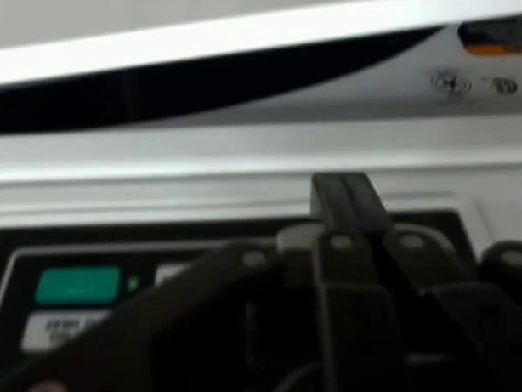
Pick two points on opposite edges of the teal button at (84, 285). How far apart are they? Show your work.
Real size ≈ 2.5 cm
Endpoints: (36, 287), (121, 284)
Apparent size = √((121 − 36)² + (287 − 284)²) = 85 px
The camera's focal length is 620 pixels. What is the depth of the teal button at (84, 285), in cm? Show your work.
Depth = focal length × real size ÷ apparent size = 620 × 2.5 ÷ 85 = 18.2 cm
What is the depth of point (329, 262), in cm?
11.9
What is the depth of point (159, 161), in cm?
22.3
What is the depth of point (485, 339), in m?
0.09
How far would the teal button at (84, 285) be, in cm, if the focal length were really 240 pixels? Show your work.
Depth = focal length × real size ÷ apparent size = 240 × 2.5 ÷ 85 = 7.1 cm
